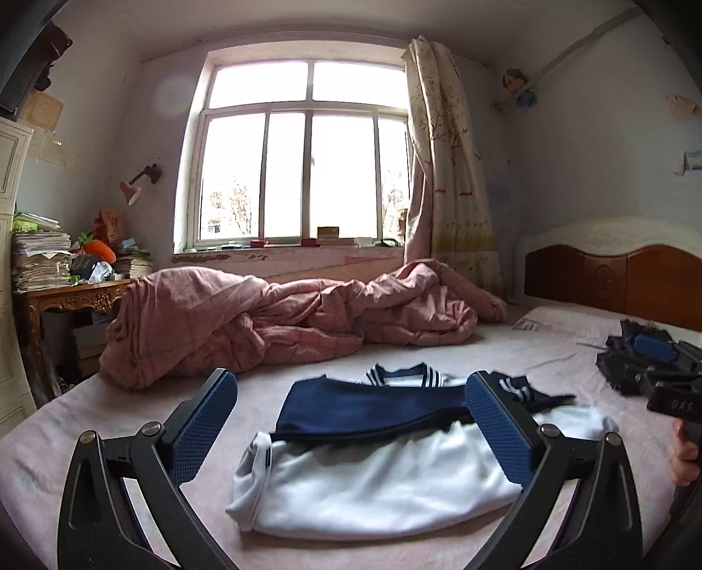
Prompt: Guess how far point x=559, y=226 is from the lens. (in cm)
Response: I'd say 120.5cm.

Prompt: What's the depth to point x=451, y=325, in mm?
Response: Around 894mm.

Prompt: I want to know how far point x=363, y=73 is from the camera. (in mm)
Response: The depth is 1548mm.

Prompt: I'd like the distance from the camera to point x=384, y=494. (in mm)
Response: Somewhere near 260mm.

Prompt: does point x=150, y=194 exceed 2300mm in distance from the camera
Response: Nope.

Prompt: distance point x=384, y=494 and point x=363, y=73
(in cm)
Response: Roughly 231.2cm in a straight line.

